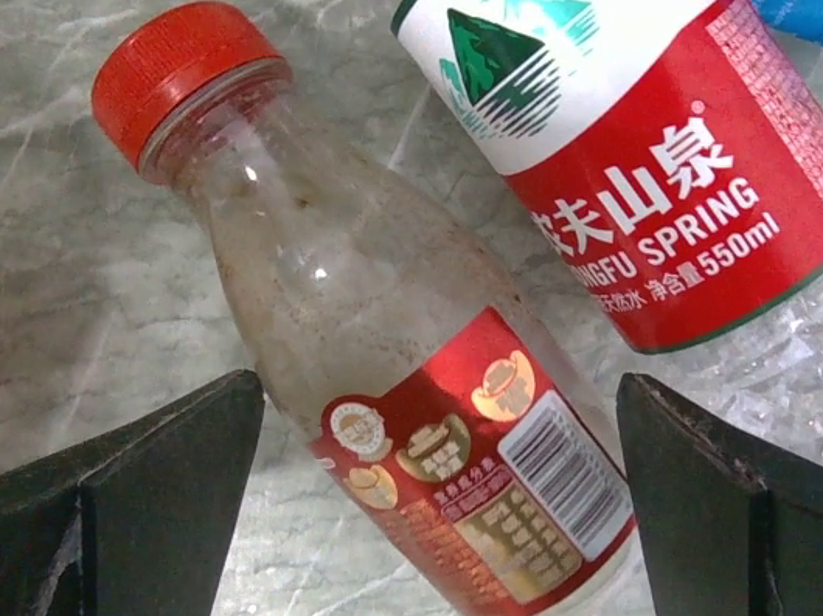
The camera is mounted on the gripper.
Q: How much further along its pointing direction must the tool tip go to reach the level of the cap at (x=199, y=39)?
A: About 4.4 centimetres
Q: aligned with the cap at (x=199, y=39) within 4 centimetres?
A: No
